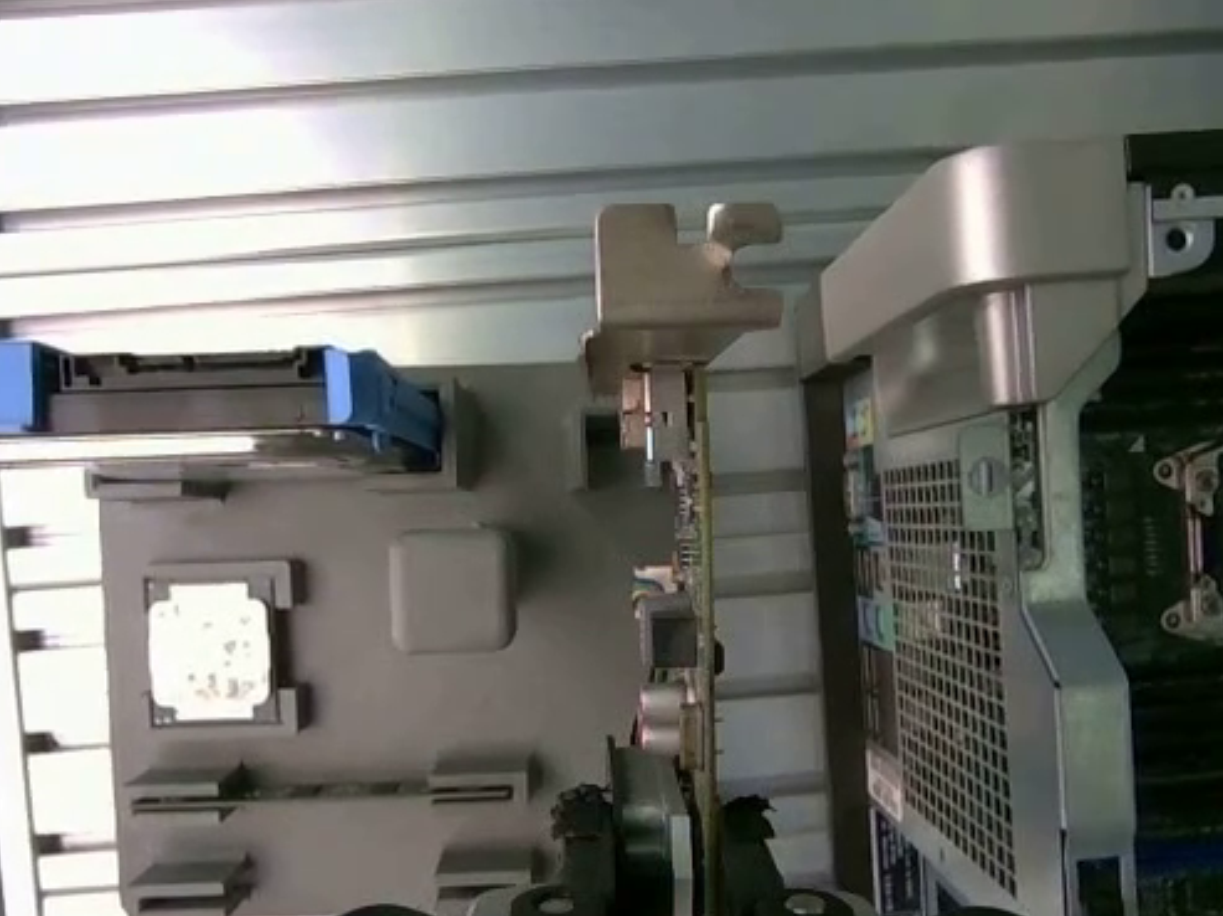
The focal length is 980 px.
need width of the square silver processor chip at (209, 644)
1) 4.6 cm 2) 2.8 cm
Answer: 1)
